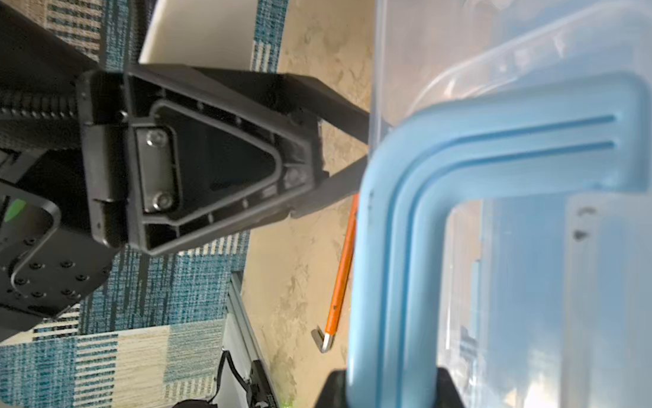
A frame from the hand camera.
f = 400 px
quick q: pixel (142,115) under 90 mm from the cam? Nope.
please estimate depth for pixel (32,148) About 213 mm.
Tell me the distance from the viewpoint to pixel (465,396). About 249 mm.
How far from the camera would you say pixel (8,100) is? About 195 mm.
